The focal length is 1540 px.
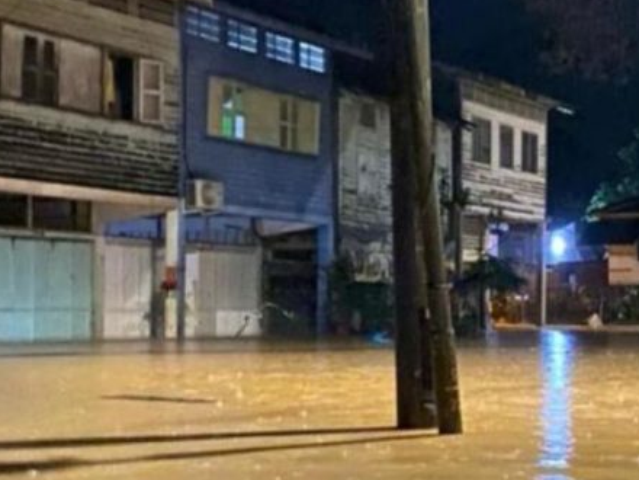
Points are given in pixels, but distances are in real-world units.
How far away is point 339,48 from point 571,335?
29.2 ft

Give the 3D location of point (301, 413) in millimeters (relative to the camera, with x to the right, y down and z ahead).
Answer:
(-154, 1489, 13258)

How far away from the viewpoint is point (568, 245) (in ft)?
199

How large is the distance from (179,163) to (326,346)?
6.64 m

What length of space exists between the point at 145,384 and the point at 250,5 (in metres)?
20.1

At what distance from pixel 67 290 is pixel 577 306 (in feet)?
81.8

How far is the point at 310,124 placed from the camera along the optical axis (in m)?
36.9

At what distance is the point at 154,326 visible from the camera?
108 feet

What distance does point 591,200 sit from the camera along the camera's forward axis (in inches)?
2666

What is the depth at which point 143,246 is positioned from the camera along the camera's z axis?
33295 millimetres

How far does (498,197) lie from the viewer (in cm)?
4456

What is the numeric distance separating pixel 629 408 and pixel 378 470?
521cm

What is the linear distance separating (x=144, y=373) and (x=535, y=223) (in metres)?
29.9

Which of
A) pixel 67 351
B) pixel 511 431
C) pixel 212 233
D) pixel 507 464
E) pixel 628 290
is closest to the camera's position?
pixel 507 464

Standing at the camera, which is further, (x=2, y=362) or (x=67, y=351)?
(x=67, y=351)

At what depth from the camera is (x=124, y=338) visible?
1264 inches

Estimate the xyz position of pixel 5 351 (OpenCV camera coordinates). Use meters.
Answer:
(-4.89, 1.74, 24.67)

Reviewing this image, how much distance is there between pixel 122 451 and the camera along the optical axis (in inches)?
407

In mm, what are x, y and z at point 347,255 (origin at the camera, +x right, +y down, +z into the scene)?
(699, 375, 37966)

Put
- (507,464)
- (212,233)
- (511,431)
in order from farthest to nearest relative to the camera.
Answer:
1. (212,233)
2. (511,431)
3. (507,464)

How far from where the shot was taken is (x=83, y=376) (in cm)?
1830

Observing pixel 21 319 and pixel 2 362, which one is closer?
pixel 2 362

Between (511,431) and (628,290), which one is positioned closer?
(511,431)
